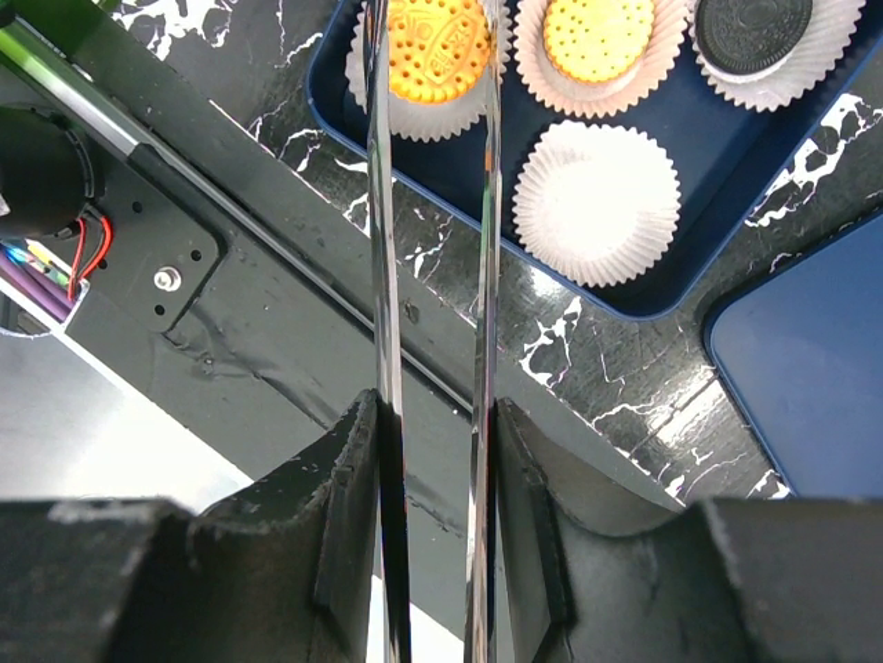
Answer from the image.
(1) Is the blue box near (727,151) less than 30 centimetres from the gripper's fingertips? (Y/N)
Solution: Y.
(2) Is the orange cookie near (596,37) less than 37 centimetres away from the gripper tips or not? (Y/N)
Solution: Y.
